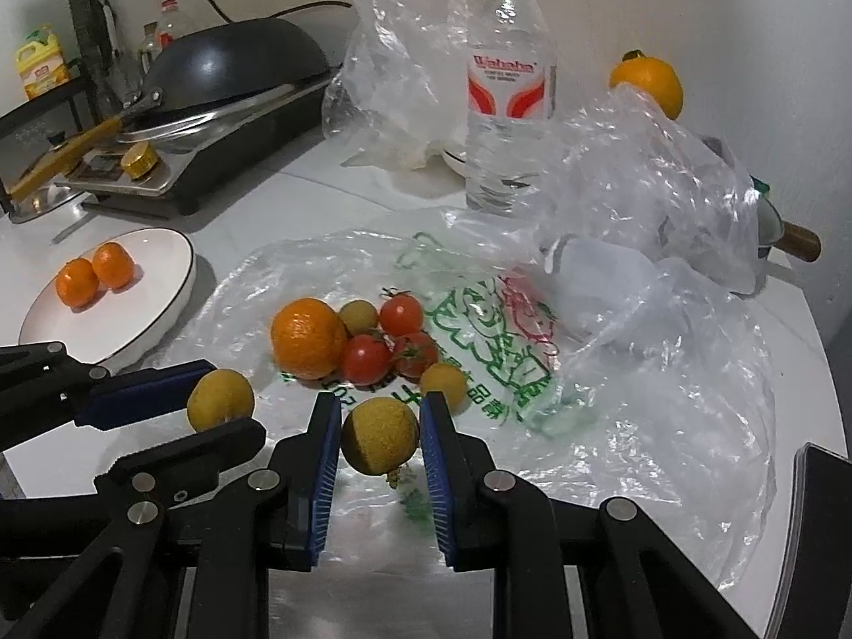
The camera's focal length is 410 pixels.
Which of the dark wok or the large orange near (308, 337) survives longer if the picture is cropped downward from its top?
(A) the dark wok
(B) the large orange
B

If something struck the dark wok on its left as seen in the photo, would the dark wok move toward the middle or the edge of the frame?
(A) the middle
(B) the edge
A

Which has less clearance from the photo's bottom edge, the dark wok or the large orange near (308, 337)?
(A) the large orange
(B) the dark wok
A

